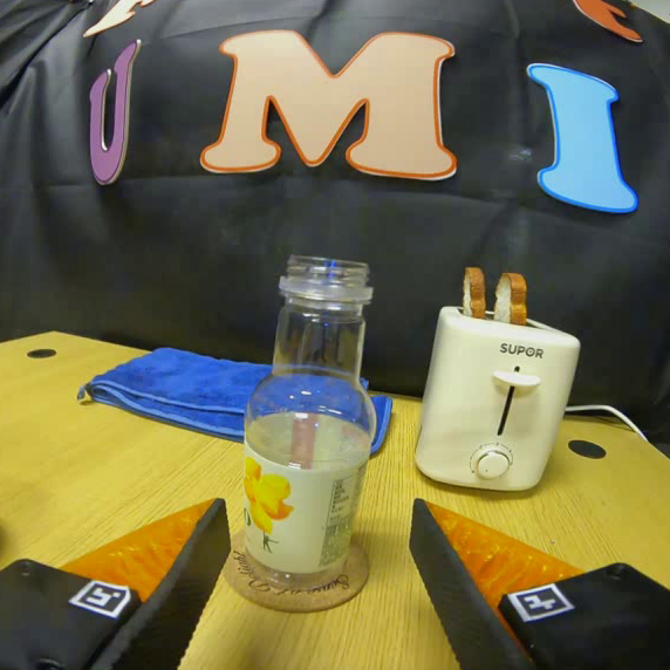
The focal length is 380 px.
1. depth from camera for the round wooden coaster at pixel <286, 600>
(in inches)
5.6
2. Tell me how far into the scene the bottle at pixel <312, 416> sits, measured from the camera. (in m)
0.127
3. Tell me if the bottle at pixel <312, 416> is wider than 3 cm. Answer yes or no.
Yes
